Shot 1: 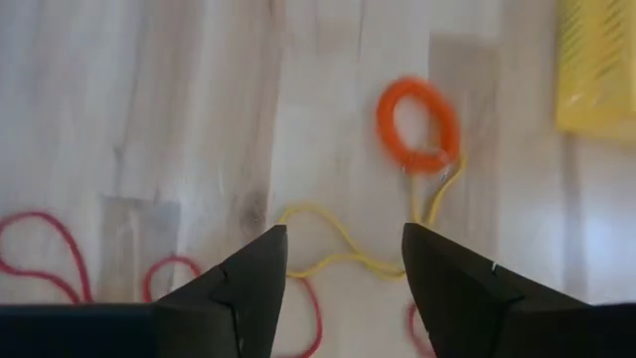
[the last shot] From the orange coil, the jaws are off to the left as seen in the photo.
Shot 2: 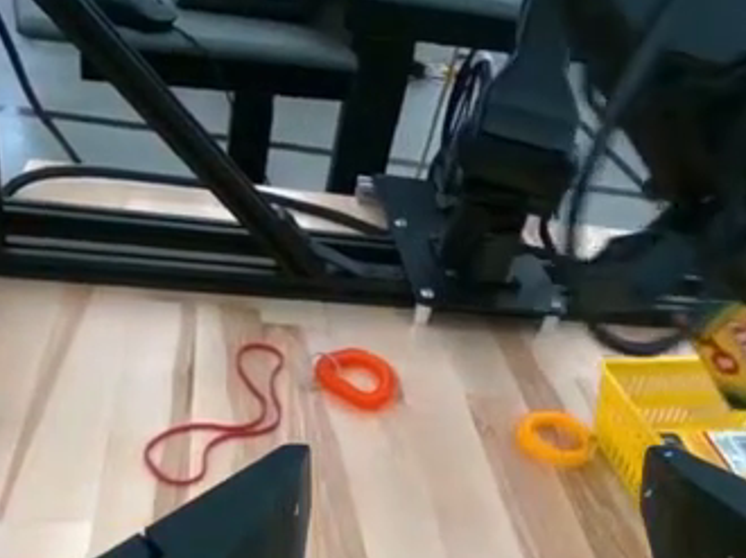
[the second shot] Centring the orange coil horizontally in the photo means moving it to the left.
